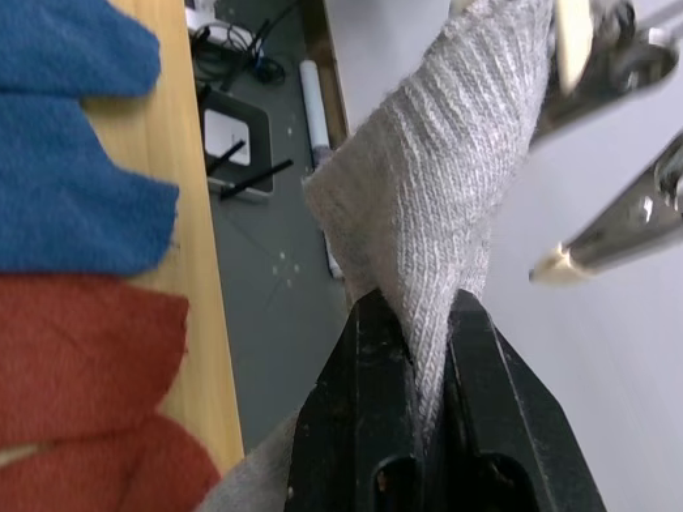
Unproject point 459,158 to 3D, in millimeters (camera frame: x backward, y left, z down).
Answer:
(-73, -17, -14)

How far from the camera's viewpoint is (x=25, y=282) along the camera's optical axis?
0.21 m

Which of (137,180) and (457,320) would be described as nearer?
(457,320)

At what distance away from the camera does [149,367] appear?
8.85 inches

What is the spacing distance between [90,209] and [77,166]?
0.076ft

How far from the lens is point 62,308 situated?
0.21 metres

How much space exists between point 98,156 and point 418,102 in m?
0.22

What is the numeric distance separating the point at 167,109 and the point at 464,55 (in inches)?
9.90

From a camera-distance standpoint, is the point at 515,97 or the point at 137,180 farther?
the point at 137,180

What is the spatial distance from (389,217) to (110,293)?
186 millimetres

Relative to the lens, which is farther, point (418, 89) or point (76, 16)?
point (76, 16)

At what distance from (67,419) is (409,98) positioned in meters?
0.19

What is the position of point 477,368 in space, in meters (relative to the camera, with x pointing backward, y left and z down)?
(-0.064, -0.017, 0.014)

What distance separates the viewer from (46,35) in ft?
0.81

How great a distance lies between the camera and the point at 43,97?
0.794 feet

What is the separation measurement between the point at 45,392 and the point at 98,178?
0.10 meters

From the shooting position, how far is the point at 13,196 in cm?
21.2

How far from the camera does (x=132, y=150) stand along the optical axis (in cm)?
26.6

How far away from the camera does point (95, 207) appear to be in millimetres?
233

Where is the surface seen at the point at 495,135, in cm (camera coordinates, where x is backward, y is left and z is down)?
(-7.4, -2.3, -1.8)

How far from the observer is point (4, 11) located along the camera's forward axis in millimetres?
236
